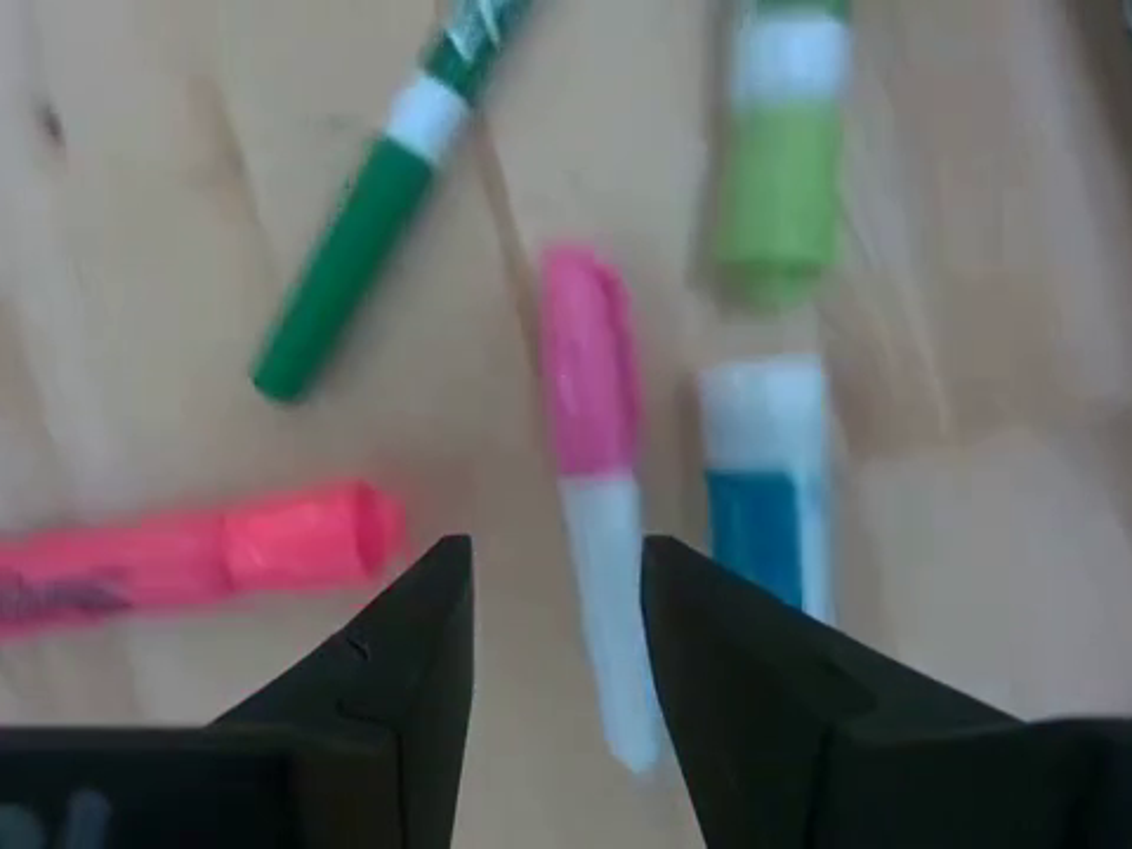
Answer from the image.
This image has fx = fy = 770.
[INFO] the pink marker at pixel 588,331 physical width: 1.2 cm
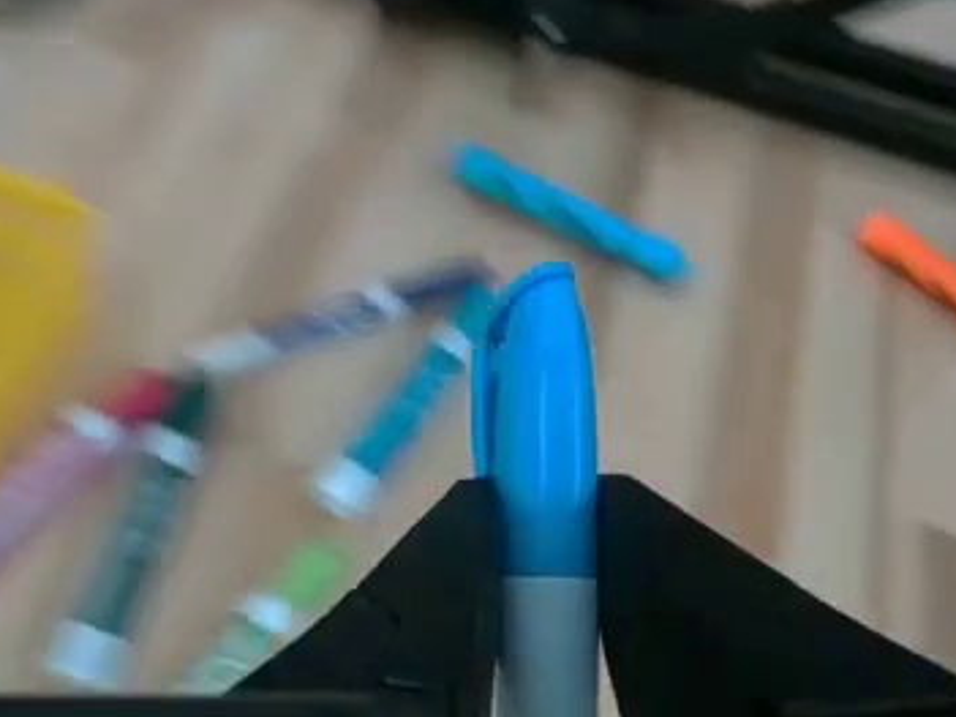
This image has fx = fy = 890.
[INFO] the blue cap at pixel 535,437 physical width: 1.4 cm
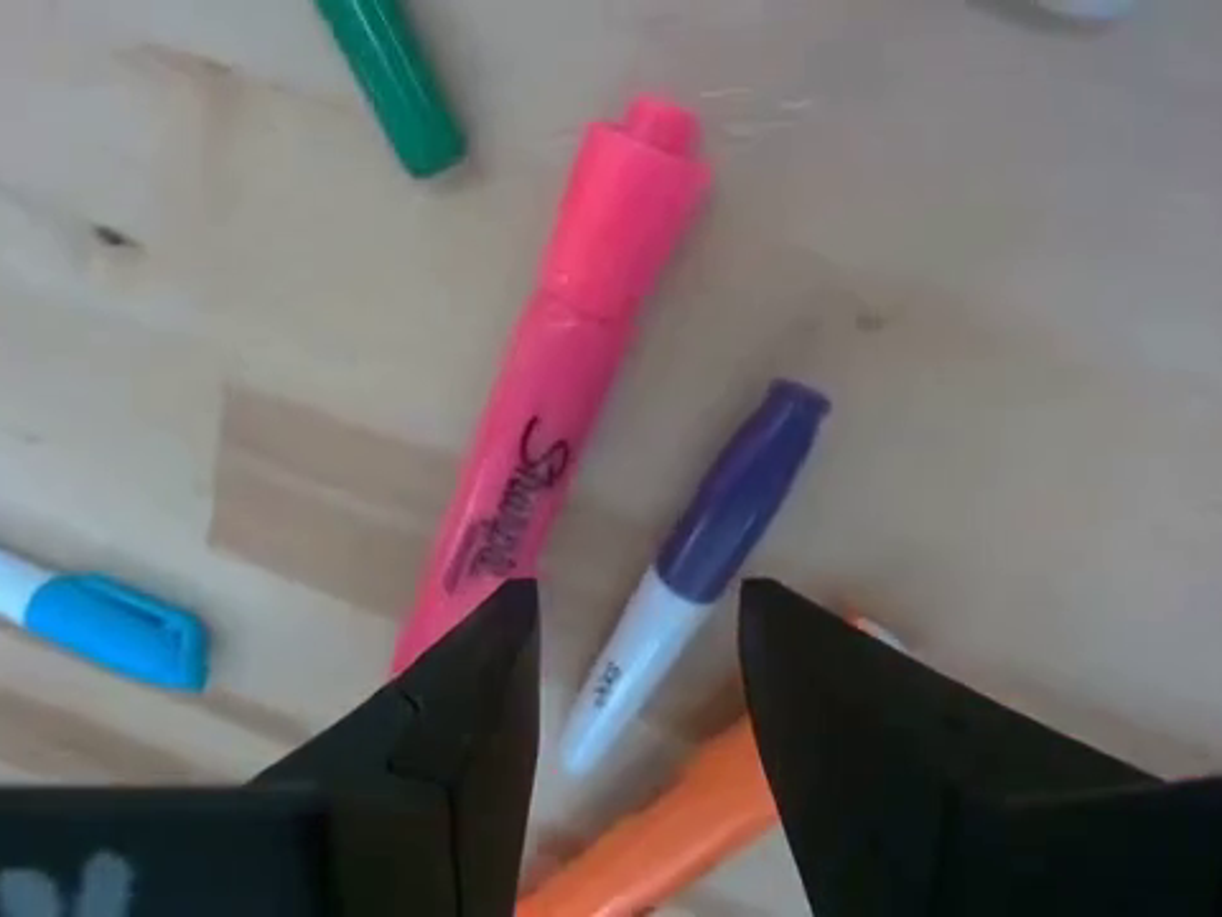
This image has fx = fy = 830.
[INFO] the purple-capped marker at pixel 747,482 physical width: 1.1 cm
